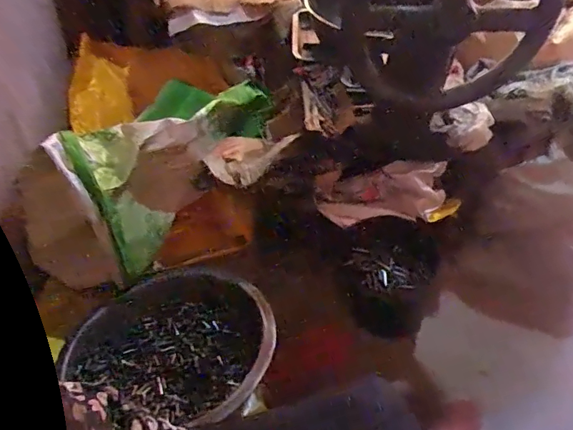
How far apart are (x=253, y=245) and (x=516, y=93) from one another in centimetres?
68.3

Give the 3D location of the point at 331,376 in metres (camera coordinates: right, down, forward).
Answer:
(0.107, 0.381, 1.109)

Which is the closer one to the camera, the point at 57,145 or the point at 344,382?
the point at 57,145

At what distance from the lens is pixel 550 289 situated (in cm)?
109.1

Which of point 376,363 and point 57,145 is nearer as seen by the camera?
point 57,145

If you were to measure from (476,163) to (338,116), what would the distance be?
1.089ft

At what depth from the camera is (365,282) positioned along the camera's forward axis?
1117 millimetres

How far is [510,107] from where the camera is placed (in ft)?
3.31

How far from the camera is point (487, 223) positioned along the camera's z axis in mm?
1089

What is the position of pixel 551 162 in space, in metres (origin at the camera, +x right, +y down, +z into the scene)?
(0.578, -0.114, 1.025)

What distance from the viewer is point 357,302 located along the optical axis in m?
1.12

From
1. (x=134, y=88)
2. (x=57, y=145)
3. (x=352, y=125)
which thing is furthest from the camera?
(x=134, y=88)

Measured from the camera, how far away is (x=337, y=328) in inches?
44.65

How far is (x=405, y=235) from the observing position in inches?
42.57

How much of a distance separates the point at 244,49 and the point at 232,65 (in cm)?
6.4

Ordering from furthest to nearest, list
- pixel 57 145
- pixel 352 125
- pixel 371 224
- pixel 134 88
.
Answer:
pixel 134 88
pixel 371 224
pixel 352 125
pixel 57 145

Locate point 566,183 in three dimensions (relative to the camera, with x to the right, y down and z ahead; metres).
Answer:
(0.613, -0.070, 1.030)

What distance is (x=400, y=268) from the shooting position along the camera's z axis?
1.09m

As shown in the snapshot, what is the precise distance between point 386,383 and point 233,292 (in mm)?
406

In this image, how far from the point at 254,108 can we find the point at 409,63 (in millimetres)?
371

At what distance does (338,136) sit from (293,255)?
1.040 feet

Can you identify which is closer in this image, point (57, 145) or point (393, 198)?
point (57, 145)

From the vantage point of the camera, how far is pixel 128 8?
111.3 centimetres
